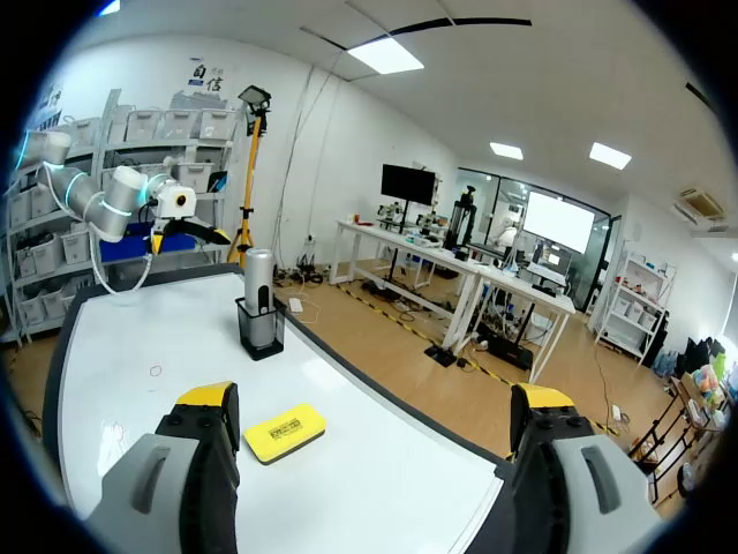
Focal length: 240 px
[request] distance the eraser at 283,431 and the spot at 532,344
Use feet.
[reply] 9.4
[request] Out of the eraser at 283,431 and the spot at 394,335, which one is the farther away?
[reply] spot at 394,335
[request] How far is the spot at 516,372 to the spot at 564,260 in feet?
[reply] 3.4
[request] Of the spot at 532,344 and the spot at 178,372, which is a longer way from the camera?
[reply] spot at 532,344
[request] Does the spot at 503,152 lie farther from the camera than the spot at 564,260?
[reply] yes
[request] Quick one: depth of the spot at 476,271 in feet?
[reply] 5.4
